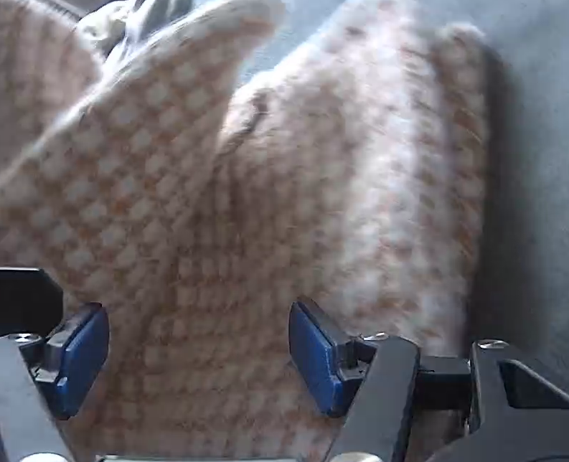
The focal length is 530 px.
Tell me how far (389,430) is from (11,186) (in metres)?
0.125

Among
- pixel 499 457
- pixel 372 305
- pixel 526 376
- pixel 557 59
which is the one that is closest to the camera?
pixel 499 457

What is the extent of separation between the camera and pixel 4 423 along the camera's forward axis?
6.3cm

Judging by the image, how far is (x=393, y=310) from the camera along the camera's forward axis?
134 millimetres

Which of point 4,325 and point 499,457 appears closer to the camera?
point 499,457

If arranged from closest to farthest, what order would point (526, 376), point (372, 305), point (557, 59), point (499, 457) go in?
point (499, 457) → point (526, 376) → point (372, 305) → point (557, 59)

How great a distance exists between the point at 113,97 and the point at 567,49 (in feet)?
0.522

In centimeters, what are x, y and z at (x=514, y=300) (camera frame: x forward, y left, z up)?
(14.6, -6.8, -2.1)

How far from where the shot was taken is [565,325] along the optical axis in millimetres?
131

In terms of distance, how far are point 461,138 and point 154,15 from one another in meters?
0.656

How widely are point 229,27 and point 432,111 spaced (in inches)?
2.70

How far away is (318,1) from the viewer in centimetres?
35.7

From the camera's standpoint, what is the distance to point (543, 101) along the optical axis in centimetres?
16.8

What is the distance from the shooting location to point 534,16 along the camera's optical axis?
0.187 m

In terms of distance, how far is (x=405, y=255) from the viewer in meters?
0.136

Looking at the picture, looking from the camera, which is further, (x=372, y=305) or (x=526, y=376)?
(x=372, y=305)

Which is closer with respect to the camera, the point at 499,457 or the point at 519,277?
the point at 499,457

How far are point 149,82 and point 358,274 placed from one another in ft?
0.270

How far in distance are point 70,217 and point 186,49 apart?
63mm

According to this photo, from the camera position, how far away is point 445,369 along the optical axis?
0.093 m

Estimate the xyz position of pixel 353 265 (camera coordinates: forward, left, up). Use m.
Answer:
(0.141, -0.018, -0.009)

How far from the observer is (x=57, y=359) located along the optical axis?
9.3 centimetres

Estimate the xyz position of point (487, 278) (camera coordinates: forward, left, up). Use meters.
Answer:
(0.156, -0.062, -0.015)
